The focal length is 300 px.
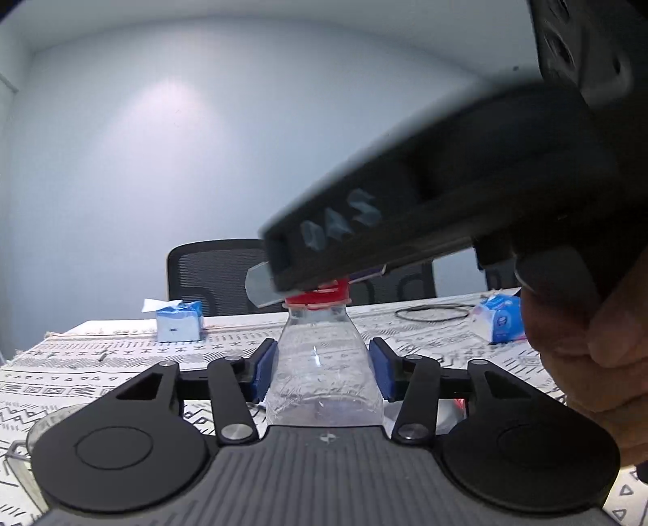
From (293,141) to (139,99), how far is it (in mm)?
1075

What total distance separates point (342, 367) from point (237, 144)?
1.806m

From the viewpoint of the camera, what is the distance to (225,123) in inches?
63.02

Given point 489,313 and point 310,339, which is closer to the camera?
point 310,339

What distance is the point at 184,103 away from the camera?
1.507m

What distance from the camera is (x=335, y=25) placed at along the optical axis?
1767 millimetres

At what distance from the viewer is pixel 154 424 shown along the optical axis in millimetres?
58

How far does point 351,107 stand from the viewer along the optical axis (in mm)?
1836

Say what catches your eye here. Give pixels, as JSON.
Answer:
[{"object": "clear plastic bottle", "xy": [324, 372]}]

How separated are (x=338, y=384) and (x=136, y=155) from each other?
6.191 ft

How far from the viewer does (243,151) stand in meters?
1.648

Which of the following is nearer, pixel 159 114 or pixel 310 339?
pixel 310 339

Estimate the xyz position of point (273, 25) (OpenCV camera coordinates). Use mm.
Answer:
(-376, -1842, 1637)

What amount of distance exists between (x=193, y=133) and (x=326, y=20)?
1.395m

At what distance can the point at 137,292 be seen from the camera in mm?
1477

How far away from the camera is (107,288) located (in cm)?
140.8

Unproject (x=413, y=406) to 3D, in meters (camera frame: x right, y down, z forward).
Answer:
(0.024, 0.035, 0.072)
